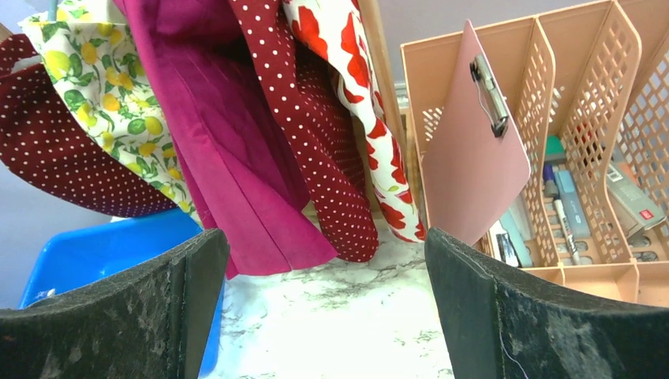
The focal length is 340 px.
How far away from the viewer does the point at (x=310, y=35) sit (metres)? It's 0.271m away.
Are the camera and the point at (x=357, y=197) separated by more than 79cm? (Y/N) N.
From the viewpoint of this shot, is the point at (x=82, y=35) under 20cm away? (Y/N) N.
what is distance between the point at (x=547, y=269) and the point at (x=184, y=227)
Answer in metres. Roughly 0.615m in a straight line.
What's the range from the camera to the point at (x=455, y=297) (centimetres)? It's 11.0cm away.
